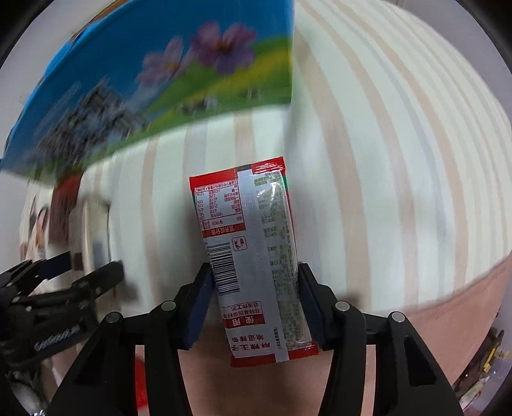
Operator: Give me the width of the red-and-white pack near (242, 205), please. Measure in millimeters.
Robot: 46
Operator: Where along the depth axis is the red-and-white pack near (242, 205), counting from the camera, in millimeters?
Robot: 101
